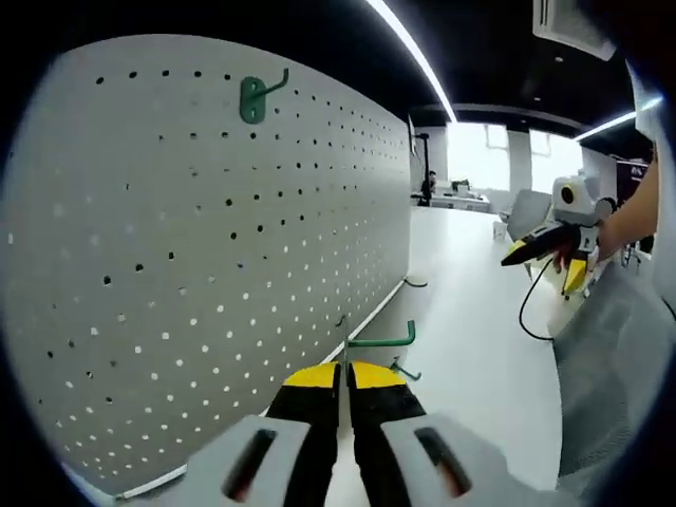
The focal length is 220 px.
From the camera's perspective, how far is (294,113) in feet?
0.58

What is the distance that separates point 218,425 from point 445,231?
110.1 centimetres

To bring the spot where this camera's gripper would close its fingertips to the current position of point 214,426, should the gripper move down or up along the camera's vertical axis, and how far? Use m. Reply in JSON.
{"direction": "down", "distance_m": 0.116}

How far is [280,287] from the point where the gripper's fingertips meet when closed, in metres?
0.10

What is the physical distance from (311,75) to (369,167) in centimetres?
16.1

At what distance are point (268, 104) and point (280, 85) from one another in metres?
0.04

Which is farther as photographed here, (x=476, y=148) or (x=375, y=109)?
(x=476, y=148)

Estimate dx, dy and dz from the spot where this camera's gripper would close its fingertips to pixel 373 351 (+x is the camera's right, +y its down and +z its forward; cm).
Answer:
(5.2, 9.0, 19.0)

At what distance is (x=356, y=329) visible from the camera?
14.10 inches

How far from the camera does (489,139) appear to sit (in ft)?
13.35

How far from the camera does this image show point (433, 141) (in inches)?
187.21

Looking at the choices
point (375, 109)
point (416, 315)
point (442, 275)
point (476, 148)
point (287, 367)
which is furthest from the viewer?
point (476, 148)

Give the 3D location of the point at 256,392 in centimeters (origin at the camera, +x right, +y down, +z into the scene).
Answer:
(-8.9, 14.1, 19.2)

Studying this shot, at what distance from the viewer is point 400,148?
407 millimetres

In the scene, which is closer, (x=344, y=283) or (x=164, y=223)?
(x=164, y=223)

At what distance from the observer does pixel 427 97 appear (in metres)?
3.52

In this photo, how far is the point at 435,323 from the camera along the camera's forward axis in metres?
0.36

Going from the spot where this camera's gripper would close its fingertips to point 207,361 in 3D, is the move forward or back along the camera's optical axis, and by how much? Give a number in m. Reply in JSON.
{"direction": "forward", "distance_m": 0.021}

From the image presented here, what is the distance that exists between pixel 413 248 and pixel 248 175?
2.297 feet

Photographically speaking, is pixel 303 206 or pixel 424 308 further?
pixel 424 308

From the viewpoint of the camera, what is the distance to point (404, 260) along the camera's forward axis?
0.51 meters

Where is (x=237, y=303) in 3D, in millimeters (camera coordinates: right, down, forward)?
(-85, 37, 167)

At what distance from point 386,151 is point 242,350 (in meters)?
0.36

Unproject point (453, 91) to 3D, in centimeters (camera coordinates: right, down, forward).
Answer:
(222.7, -328.5, 305.7)

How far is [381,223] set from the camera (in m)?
0.37

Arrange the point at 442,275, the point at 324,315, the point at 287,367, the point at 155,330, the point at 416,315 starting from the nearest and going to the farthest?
the point at 155,330 < the point at 287,367 < the point at 324,315 < the point at 416,315 < the point at 442,275

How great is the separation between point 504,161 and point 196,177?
6.19 metres
